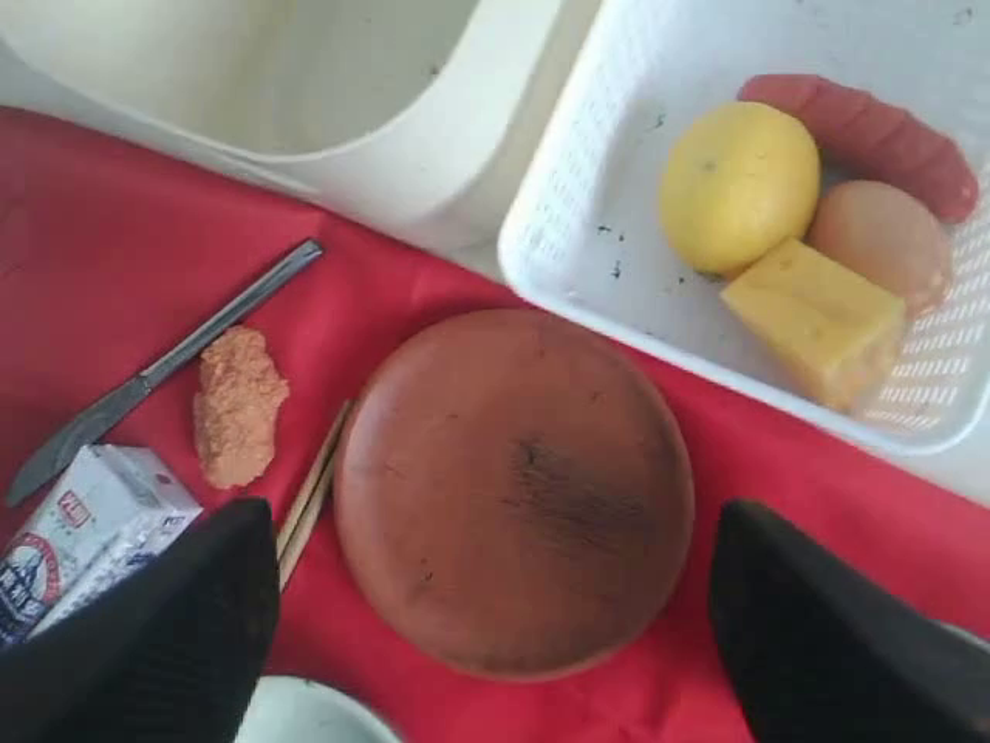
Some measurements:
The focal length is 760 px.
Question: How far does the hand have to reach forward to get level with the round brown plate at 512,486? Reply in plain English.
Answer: Ignoring sideways offset, the round brown plate at 512,486 is ahead of the fingertips along the gripper's axis by 17.6 cm.

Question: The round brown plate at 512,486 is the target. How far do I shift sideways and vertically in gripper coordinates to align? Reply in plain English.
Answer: In the gripper's own frame, pointing the fingers straight at the round brown plate at 512,486 calls for a shift of 0.9 cm to the right and 9.5 cm down.

